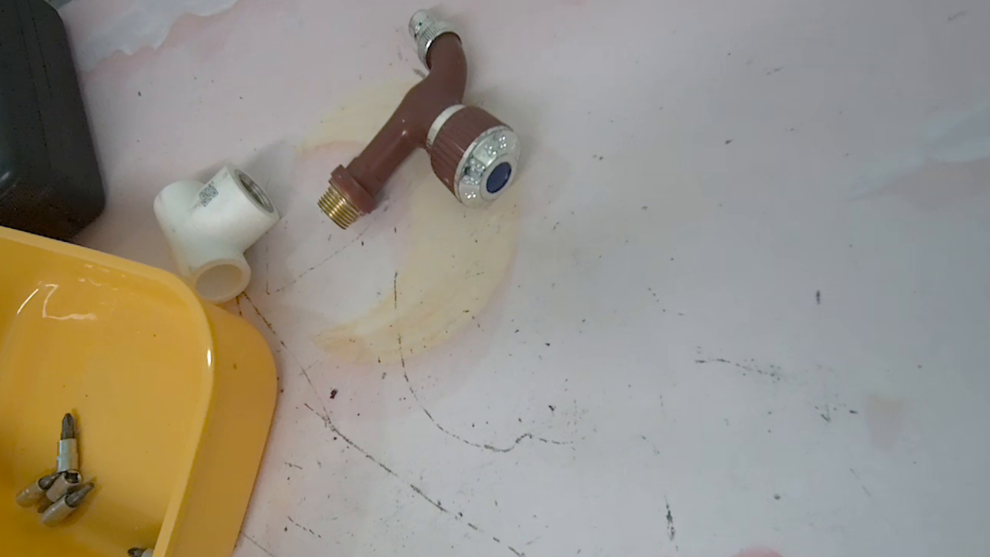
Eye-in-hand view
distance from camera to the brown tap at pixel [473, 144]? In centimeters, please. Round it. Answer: ~23 centimeters
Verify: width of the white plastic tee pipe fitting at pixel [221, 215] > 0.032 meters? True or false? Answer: true
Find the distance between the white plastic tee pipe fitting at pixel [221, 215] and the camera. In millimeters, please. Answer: ~272 millimeters
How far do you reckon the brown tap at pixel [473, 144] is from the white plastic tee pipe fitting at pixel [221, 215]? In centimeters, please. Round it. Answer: ~14 centimeters
